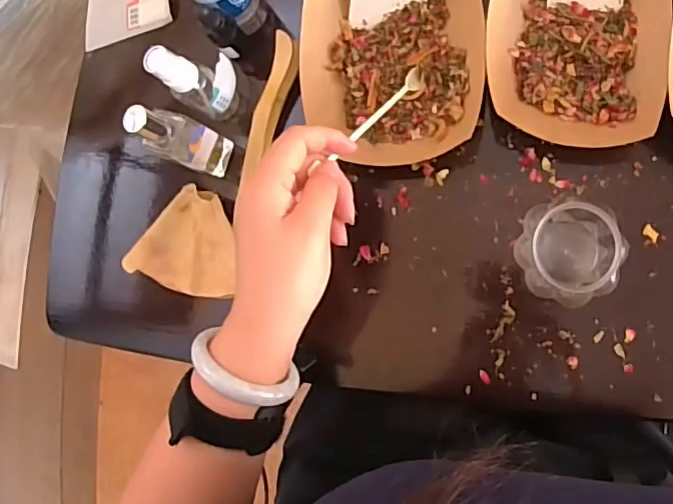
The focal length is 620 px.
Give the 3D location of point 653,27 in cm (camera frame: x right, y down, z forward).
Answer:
(20.9, -15.5, 35.7)

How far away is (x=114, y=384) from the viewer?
1.195 m

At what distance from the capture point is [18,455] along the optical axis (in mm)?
1253

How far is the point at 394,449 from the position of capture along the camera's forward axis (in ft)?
1.363

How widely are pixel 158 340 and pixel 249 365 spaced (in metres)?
0.176

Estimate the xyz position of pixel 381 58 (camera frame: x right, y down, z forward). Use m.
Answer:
(0.028, -0.133, 0.410)

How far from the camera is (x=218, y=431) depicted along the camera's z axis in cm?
33.4

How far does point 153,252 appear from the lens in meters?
0.445

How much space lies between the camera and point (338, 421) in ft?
1.465

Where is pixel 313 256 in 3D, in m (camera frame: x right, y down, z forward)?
(-0.012, 0.002, 0.324)

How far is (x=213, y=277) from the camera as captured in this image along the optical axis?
1.424 ft

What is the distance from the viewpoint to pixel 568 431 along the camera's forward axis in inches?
14.96

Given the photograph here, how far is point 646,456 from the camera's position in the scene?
37.4 centimetres
